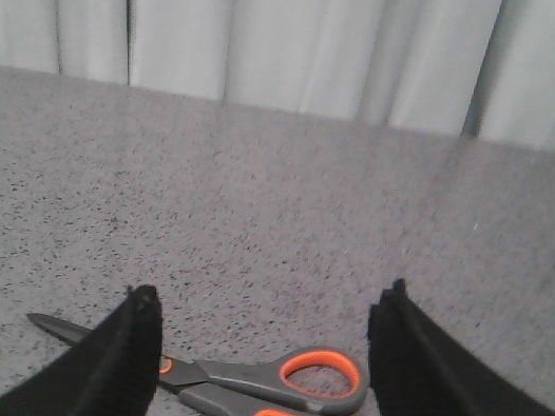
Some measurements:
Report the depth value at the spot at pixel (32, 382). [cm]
7.6
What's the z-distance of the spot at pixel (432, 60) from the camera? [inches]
22.7
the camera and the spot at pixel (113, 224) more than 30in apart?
No.
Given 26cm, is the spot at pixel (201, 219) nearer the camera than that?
No.
